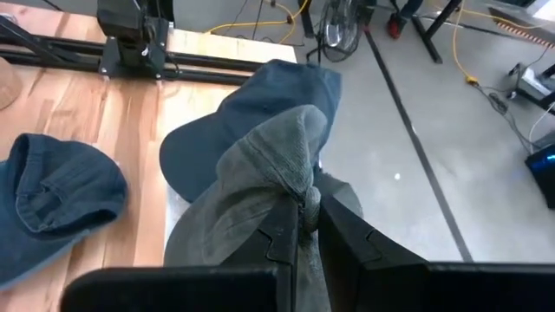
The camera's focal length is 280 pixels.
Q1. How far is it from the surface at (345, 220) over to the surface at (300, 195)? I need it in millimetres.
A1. 22 millimetres

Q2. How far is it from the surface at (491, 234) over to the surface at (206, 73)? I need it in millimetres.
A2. 2036 millimetres

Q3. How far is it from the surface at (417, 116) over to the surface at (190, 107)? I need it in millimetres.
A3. 2086 millimetres

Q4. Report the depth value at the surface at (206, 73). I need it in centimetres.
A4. 68.0 centimetres

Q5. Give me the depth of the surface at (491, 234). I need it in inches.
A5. 71.2 inches

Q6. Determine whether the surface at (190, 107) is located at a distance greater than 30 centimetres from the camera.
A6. yes

